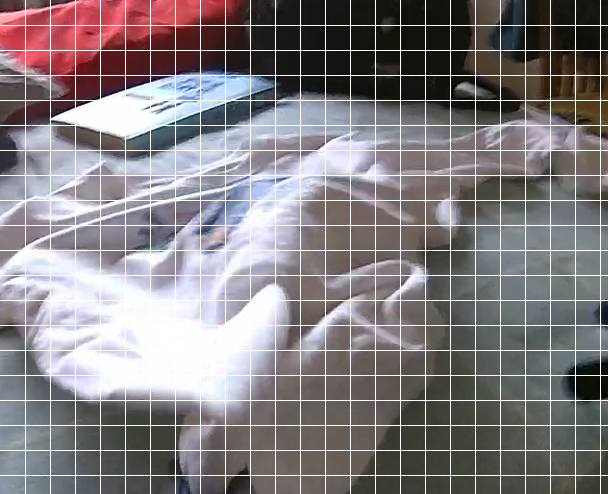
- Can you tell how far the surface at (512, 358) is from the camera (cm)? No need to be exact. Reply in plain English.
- Around 32 cm.
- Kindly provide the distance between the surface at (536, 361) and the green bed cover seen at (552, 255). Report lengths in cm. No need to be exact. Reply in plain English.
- Somewhere around 14 cm.
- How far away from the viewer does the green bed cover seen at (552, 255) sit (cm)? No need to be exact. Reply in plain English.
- Roughly 44 cm from the viewpoint.
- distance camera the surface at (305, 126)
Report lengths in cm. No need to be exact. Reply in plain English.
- Roughly 69 cm.
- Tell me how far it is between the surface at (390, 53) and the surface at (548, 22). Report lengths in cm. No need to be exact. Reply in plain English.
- Roughly 76 cm.
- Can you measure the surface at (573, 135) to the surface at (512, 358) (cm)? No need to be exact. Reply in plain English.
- I'd say 36 cm.
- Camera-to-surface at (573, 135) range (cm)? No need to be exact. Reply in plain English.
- 57 cm from the camera.
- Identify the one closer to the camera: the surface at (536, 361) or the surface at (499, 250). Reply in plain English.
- The nearer one is the surface at (536, 361).
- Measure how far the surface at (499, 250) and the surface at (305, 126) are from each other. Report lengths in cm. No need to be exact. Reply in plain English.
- About 33 cm, straight-line.
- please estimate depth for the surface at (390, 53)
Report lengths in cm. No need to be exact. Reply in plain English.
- Its depth is about 82 cm.
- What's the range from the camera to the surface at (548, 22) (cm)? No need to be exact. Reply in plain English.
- Around 129 cm.
